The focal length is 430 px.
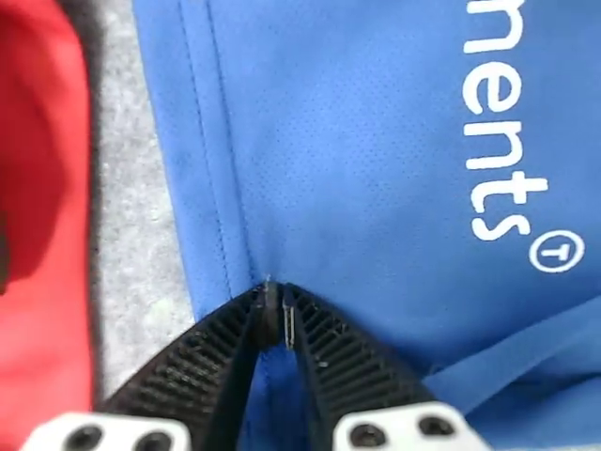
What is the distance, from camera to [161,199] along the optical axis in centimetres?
12.1

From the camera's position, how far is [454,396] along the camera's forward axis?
0.116m

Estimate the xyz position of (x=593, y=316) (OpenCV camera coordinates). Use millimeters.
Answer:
(81, 25, 115)

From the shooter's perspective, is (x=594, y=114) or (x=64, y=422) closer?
(x=64, y=422)

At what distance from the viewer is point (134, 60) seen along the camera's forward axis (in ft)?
0.372

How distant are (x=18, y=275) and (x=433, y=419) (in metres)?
0.114

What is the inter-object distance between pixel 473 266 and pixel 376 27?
6.9cm

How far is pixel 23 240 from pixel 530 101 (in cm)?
14.1

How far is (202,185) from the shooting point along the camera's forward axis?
117 millimetres

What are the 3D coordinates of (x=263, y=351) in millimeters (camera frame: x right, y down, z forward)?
(-8, 37, 122)

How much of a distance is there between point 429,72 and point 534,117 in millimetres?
30

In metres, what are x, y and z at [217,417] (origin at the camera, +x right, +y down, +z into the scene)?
(-0.014, 0.036, 0.080)

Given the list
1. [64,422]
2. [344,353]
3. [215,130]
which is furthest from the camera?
[215,130]

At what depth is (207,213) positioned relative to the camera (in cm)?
11.9

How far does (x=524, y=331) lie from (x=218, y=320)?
0.083 meters

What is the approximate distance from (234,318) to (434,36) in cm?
8.7

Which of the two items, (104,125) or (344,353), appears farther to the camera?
(104,125)

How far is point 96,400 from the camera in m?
0.135

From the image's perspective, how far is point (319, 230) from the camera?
0.120 meters

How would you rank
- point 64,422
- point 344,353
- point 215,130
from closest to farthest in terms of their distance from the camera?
point 64,422
point 344,353
point 215,130

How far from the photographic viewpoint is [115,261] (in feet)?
0.412

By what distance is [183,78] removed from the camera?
0.112 metres
